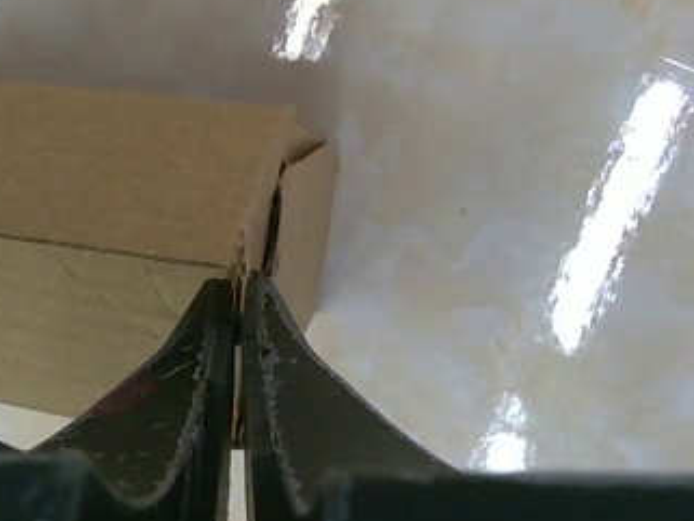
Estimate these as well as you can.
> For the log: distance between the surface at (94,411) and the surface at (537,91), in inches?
Around 6.7 inches.
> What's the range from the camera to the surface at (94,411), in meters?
Looks like 0.088 meters.
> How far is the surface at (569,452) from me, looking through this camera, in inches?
Around 10.1 inches.
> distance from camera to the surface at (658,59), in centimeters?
About 22.4 centimeters.
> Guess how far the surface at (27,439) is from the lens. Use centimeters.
Approximately 27.3 centimeters.
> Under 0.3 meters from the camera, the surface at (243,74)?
yep
